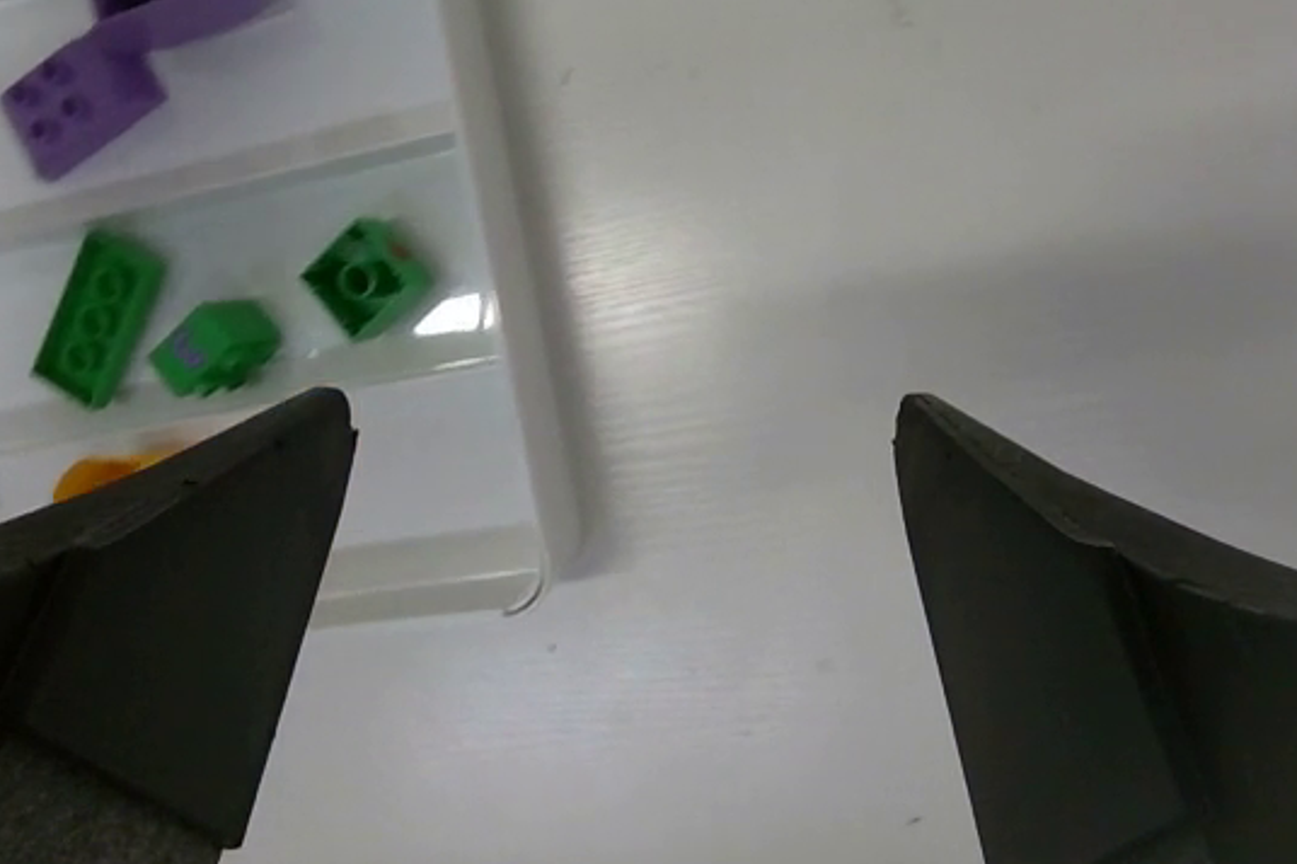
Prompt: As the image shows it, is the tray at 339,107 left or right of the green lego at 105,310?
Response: Right.

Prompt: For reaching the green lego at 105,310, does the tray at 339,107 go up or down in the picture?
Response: Down.

